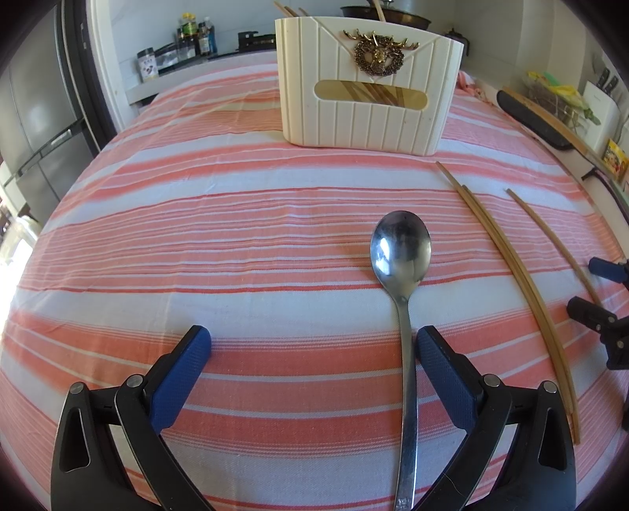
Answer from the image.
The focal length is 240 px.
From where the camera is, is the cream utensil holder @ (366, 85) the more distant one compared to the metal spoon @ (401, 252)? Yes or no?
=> yes
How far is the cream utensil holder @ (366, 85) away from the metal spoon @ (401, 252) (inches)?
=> 5.6 in
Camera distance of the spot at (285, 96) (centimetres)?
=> 17.5 cm
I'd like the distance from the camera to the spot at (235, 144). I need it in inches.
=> 8.4 in
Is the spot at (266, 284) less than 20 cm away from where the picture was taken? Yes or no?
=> yes
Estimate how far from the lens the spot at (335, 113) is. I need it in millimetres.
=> 179 mm
